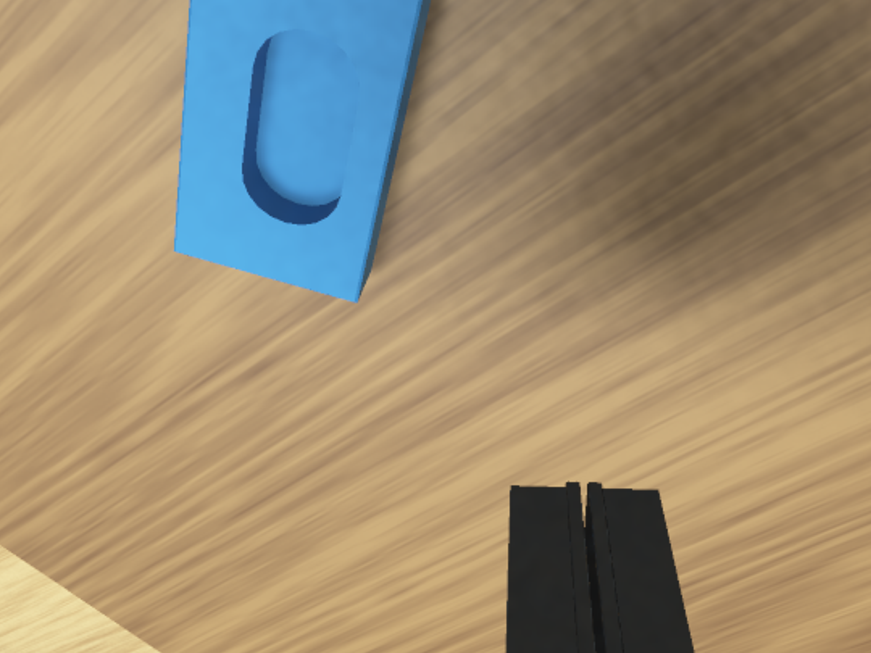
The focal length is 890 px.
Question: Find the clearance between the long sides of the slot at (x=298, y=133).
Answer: 1.7 centimetres

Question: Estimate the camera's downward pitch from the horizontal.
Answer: 52°

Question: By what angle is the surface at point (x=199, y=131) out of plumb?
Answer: 90°

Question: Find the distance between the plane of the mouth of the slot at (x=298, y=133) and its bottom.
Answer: 0.7 centimetres

